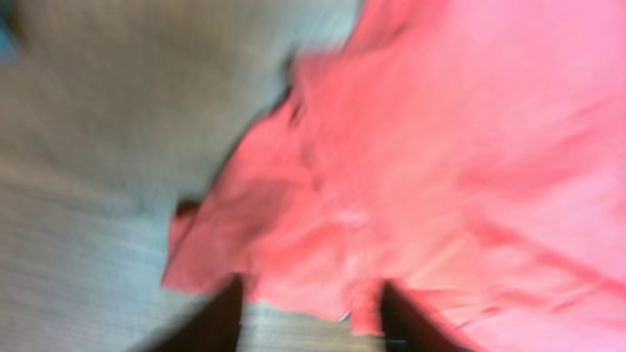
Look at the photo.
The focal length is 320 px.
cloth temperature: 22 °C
1. Report the depth value at the red cloth seen at x=469, y=147. In m, please. Roughly is fine. Leave out the unit.
0.21
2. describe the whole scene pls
A wrinkled pinkish-red cloth covers most of the right side and lies on a grey, streaky surface. Two dark, blurred gripper tips poke in at the bottom, and a small patch of blue shows at the upper left edge. The image is blurry and washed out towards the right.
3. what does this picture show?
A blurry close-up of a crumpled pinkish-red cloth on a grey surface, with two dark gripper tips at the bottom edge.
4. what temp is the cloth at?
22 °C
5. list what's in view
red cloth, grey surface, dark gripper tips, bit of blue at the edge
6. From the camera, how far is the spot at pixel x=64, y=105 (m)? Roughly is fine. Leave out the unit.
0.16
